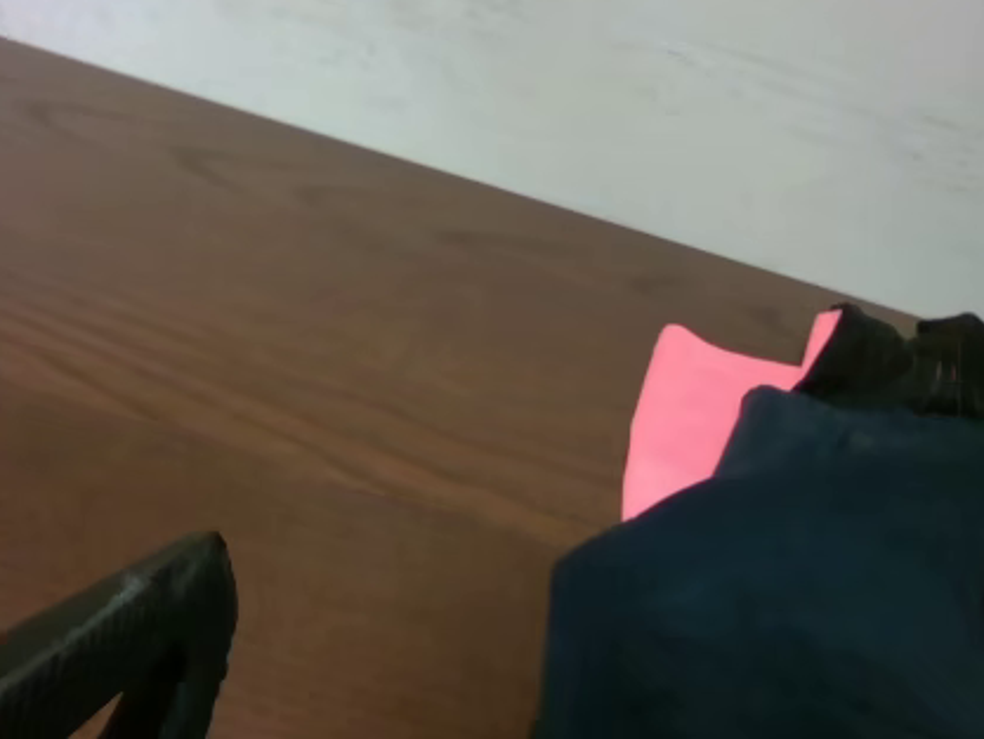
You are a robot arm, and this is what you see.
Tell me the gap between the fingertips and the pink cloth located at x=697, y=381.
About 0.352 m.

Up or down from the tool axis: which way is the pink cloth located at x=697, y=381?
Down.

